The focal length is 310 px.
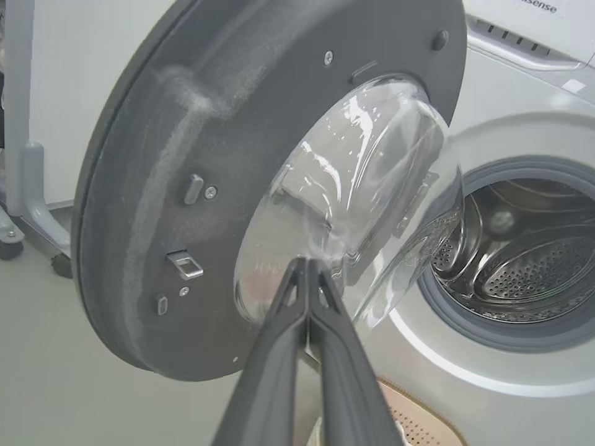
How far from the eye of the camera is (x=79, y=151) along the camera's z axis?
612 millimetres

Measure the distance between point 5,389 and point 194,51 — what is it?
0.59 meters

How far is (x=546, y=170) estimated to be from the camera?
0.41 metres

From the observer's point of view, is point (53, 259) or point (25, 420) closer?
point (25, 420)

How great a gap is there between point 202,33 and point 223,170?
58 millimetres

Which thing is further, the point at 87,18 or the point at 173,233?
the point at 87,18

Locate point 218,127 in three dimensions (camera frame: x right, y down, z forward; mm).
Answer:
(-34, -41, 133)

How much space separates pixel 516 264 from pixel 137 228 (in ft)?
1.82

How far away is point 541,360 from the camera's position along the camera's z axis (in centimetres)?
46.8

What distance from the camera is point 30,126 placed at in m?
0.52

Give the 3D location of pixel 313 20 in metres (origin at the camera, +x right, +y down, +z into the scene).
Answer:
(0.007, -0.094, 0.138)

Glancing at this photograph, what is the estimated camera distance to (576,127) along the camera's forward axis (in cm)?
37.0

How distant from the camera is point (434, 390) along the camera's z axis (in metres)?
0.55

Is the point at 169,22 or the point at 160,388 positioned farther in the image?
the point at 160,388

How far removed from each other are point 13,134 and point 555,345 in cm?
95.0

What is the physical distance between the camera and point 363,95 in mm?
171

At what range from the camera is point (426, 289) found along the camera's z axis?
1.764ft

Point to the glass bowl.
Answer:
[349, 186]
